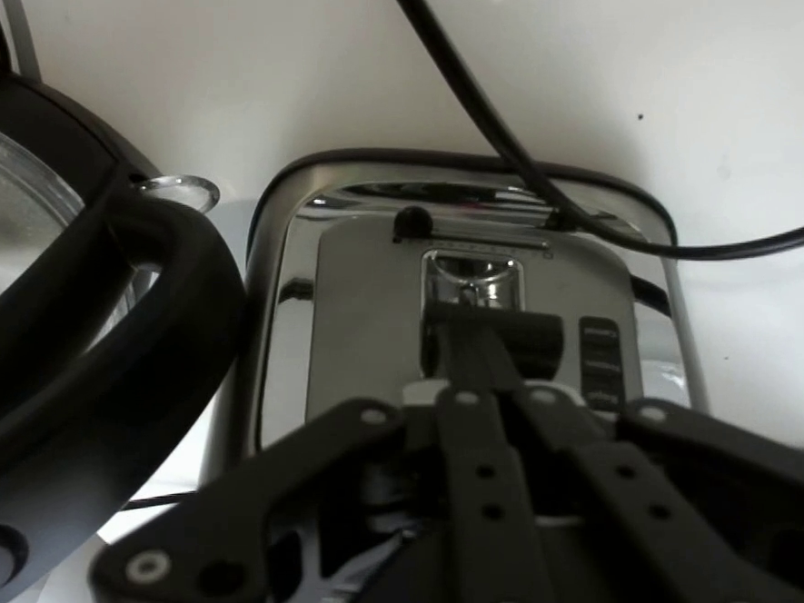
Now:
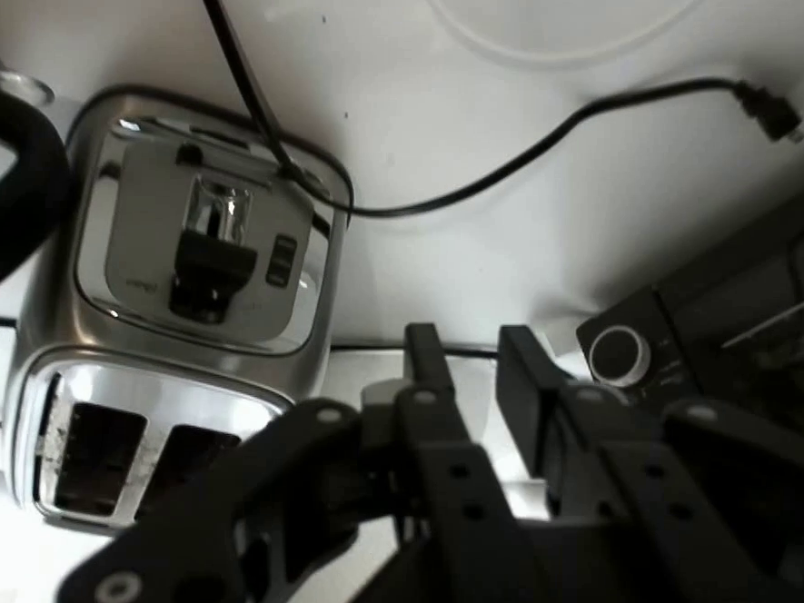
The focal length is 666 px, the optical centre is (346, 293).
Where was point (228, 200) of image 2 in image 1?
[484, 282]
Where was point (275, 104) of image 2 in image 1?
[526, 124]
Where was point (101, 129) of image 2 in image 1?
[283, 219]
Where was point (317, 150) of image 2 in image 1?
[606, 180]
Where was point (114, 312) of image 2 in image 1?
hidden
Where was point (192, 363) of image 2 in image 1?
hidden
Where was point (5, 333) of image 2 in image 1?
hidden
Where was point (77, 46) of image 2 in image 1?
[243, 123]
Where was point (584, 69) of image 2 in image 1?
out of view
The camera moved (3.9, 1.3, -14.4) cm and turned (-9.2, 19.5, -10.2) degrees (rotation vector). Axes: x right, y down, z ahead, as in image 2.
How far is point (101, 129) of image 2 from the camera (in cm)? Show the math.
In image 1: (283, 219)
Lens distortion: small
Corrected for the turn = (283, 219) rotated by (9.2, -19.5, 10.2) degrees = (58, 61)
Parallax in y = 61 - 129 = -68 px
Pixels from centre = 61 - 293 = -232 px
Depth = (focal length * move down - pixels from centre * move ahead) / parallax = (666 * 1.3 - (-232) * (-14.4)) / (-68) = (865.8 - 3340.8) / (-68) = -2475 / (-68) = 36.4 cm
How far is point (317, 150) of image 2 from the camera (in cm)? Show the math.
In image 1: (606, 180)
Lens distortion: small
Corrected for the turn = (606, 180) rotated by (9.2, -19.5, 10.2) degrees = (397, 106)
Parallax in x = 397 - 317 = 80 px
Pixels from centre = 397 - 346 = 51 px
Depth = (focal length * move right - pixels from centre * move ahead) / parallax = (666 * 3.9 - 51 * (-14.4)) / 80 = (2597.4 - (-734.4)) / 80 = 3331.8 / 80 = 41.6 cm
